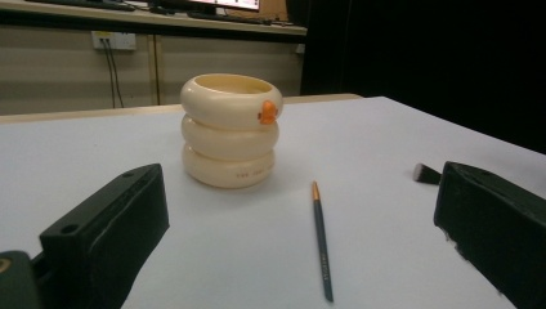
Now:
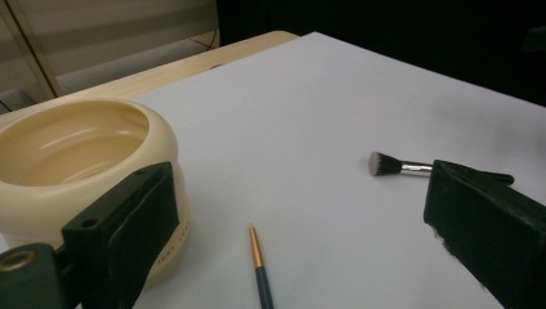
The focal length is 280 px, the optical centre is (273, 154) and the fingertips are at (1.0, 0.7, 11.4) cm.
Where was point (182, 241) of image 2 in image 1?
[266, 171]
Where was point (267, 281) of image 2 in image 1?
[321, 210]
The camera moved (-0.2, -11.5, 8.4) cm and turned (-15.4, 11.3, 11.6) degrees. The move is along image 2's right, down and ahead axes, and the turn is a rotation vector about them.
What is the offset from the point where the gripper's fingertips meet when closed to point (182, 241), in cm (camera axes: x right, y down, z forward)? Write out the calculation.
In image 1: (266, 171)
Lens distortion: small
Corrected for the turn = (266, 171) rotated by (15.4, -11.3, -11.6) degrees = (205, 102)
Parallax in y = 102 - 241 = -139 px
Pixels from centre = 102 - 154 = -52 px
Depth = (focal length * move down - pixels from centre * move ahead) / parallax = (280 * (-11.5) - (-52) * 8.4) / (-139) = (-3220 - (-436.8)) / (-139) = -2783.2 / (-139) = 20.0 cm
Right of the camera = (x - centre x) * depth / focal length = (182 - 273) * 20.0 / 280 = -6.5 cm
Down from the camera = (y - centre y) * depth / focal length = (241 - 154) * 20.0 / 280 = 6.2 cm
From the fingertips = (right, down, depth) - fingertips = (-6.5, 6.2, 20.0) - (1.0, 0.7, 11.4) = (-7.5, 5.5, 8.6) cm
Between the fingers? no
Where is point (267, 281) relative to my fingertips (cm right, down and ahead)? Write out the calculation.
In image 1: (321, 210)
Lens distortion: small
Corrected for the turn = (321, 210) rotated by (15.4, -11.3, -11.6) degrees = (268, 129)
Parallax in y = 129 - 281 = -152 px
Pixels from centre = 129 - 154 = -25 px
Depth = (focal length * move down - pixels from centre * move ahead) / parallax = (280 * (-11.5) - (-25) * 8.4) / (-152) = (-3220 - (-210)) / (-152) = -3010 / (-152) = 19.8 cm
Right of the camera = (x - centre x) * depth / focal length = (267 - 273) * 19.8 / 280 = -0.4 cm
Down from the camera = (y - centre y) * depth / focal length = (281 - 154) * 19.8 / 280 = 9.0 cm
From the fingertips = (right, down, depth) - fingertips = (-0.4, 9.0, 19.8) - (1.0, 0.7, 11.4) = (-1.4, 8.3, 8.4) cm
Between the fingers? no
